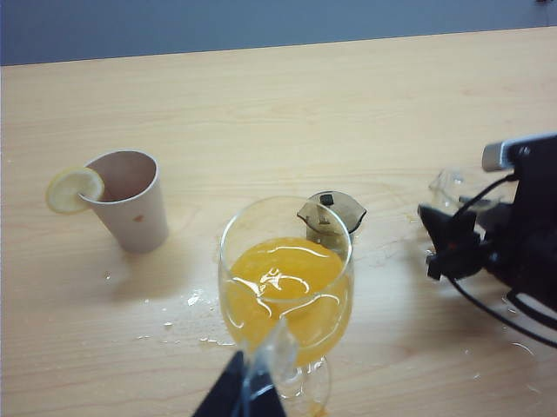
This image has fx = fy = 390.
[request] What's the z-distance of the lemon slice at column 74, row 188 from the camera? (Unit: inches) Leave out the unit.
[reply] 14.1
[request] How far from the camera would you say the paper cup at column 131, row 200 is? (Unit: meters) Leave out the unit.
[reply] 0.360
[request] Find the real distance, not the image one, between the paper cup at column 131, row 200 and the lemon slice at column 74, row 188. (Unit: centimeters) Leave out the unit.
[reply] 5.2
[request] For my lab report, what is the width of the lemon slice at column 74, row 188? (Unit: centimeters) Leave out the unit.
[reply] 5.0
